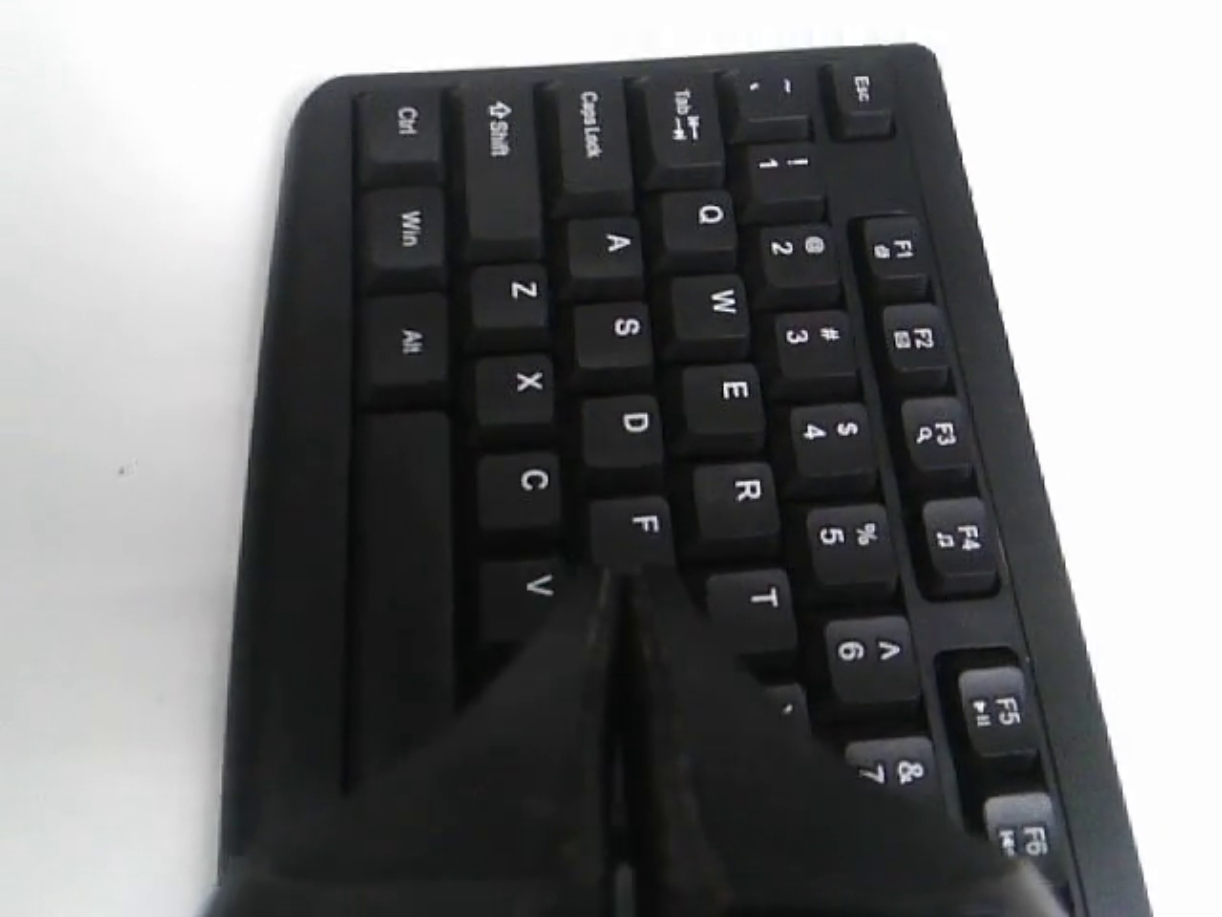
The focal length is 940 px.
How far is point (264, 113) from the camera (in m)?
0.215
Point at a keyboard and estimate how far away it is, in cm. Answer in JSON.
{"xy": [625, 314], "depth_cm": 17.9}
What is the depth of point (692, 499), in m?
0.167
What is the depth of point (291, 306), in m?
0.183
